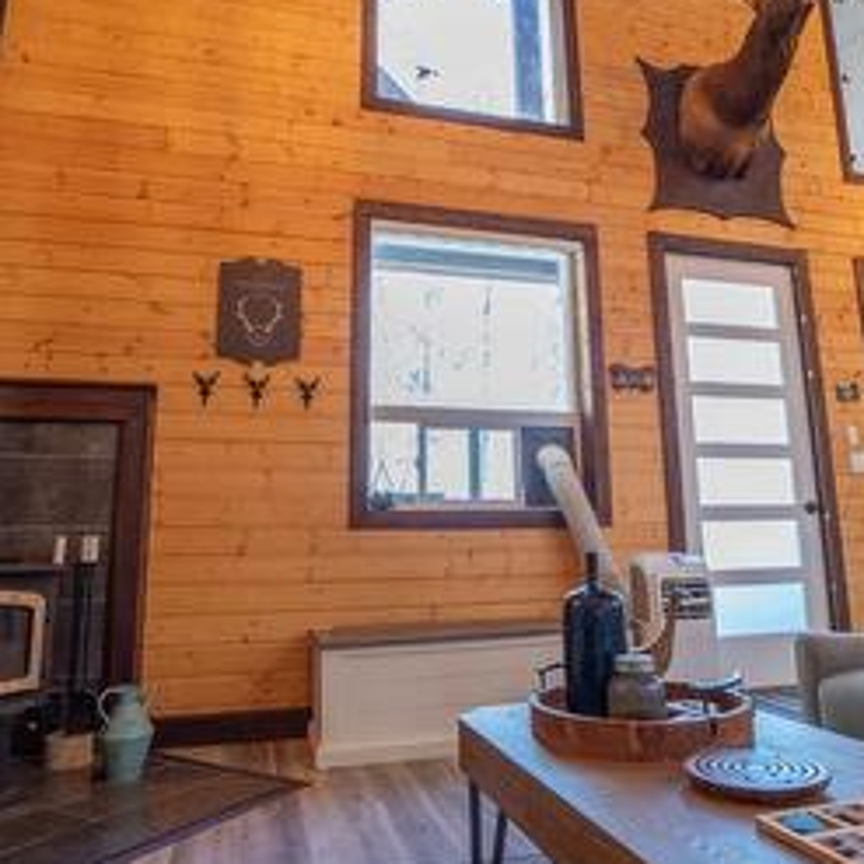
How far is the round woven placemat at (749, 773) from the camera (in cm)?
122.9
